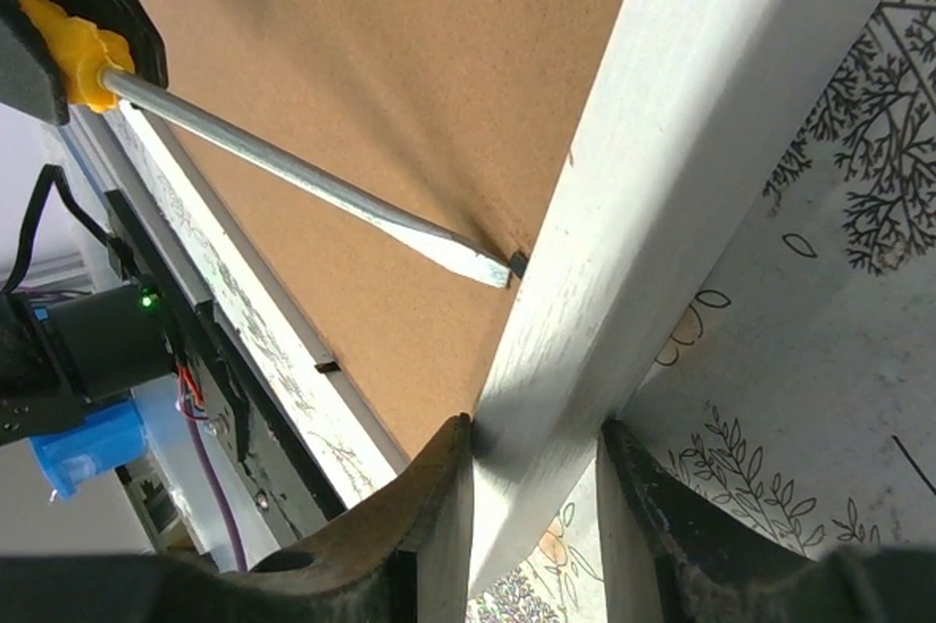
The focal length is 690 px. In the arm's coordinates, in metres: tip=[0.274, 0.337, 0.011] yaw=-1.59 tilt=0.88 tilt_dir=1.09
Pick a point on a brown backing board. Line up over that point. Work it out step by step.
Brown backing board: at (405, 68)
Spot straight below the gripper: (581, 408)
Offset right in the picture ≈ -0.024 m
Offset up in the picture ≈ 0.073 m
Picture right, in the arm's axes = (cos(yaw), sin(yaw)) = (cos(-1.59), sin(-1.59)) = (-0.019, -1.000)
Picture up, in the arm's axes = (-sin(yaw), cos(yaw)) = (1.000, -0.019)
Move = offset right * picture right + offset up * picture up = -0.024 * (-0.019, -1.000) + 0.073 * (1.000, -0.019) = (0.073, 0.023) m
Goal = tip + move = (0.274, 0.337) + (0.073, 0.023) = (0.347, 0.360) m
Distance to move = sqrt(0.073^2 + 0.023^2) = 0.077 m
Lined up before moving (within 0.02 m)? 0.077 >= 0.02, so no
